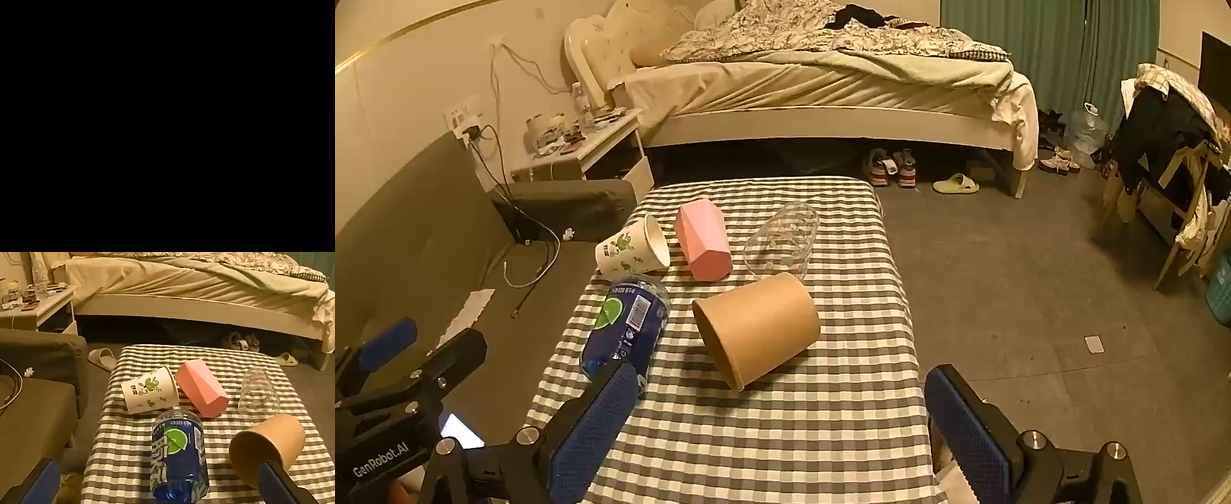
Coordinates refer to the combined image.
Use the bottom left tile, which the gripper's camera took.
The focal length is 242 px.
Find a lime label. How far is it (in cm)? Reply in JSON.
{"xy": [179, 458], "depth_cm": 26.5}
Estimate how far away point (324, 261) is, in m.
2.303
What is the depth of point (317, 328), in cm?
136.1
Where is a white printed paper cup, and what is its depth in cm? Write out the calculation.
Position in the image: (150, 390)
Opposite edges: (123, 397), (176, 384)
Size in pixels = √((176 - 123)² + (397 - 384)²) = 55 px
Real size ≈ 8.4 cm
Depth = focal length × real size / size in pixels = 242 × 8.4 / 55 = 37.0 cm
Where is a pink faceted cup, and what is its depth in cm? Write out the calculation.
Position in the image: (200, 388)
Opposite edges: (183, 363), (220, 413)
Size in pixels = √((220 - 183)² + (413 - 363)²) = 62 px
Real size ≈ 10.9 cm
Depth = focal length × real size / size in pixels = 242 × 10.9 / 62 = 42.5 cm
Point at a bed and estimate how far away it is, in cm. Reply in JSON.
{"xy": [187, 281], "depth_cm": 131.8}
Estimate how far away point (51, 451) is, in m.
0.657
